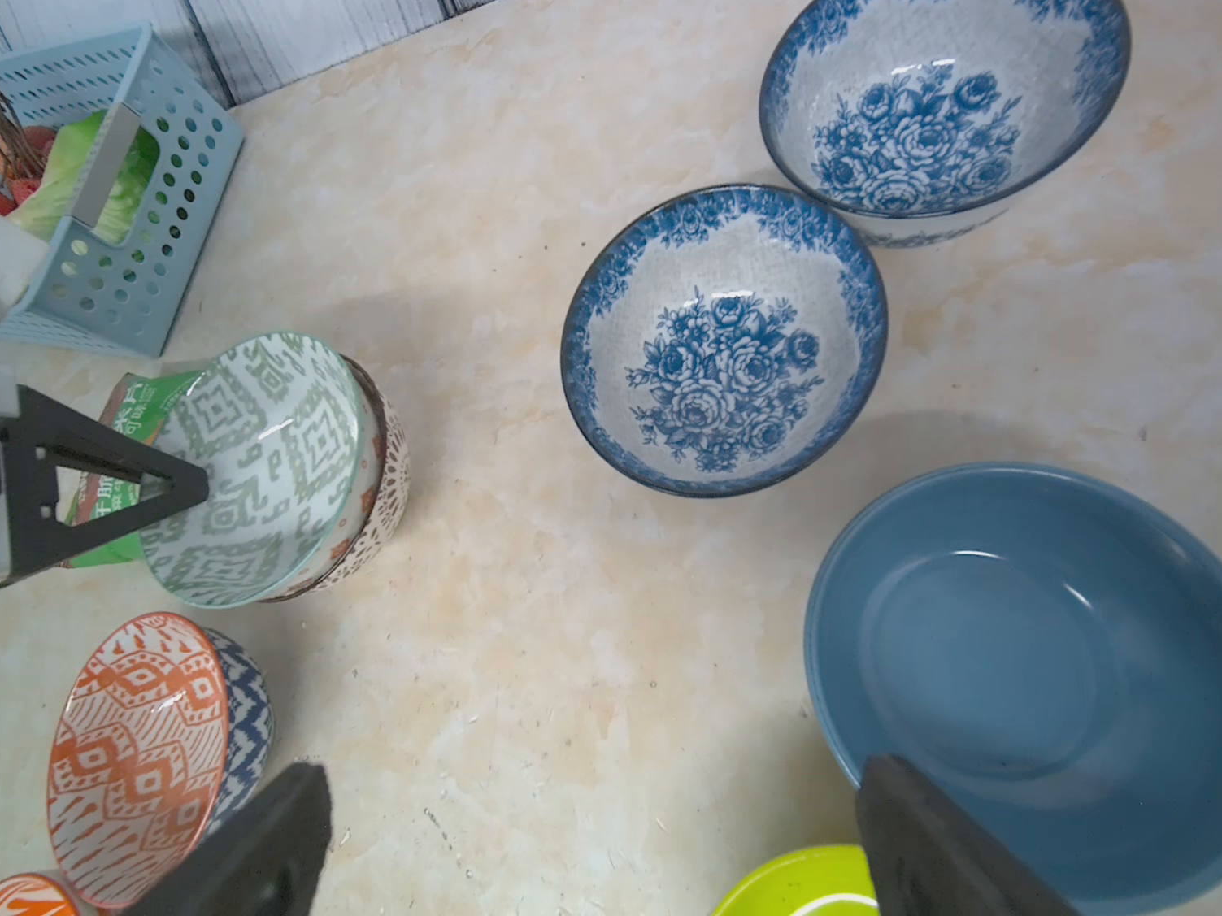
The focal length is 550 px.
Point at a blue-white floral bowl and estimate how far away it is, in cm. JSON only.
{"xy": [725, 321], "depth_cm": 25.9}
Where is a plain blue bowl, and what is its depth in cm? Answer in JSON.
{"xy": [1040, 646], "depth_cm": 18.6}
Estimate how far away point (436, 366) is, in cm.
31.7
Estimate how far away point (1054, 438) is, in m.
0.206
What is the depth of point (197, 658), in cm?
28.4
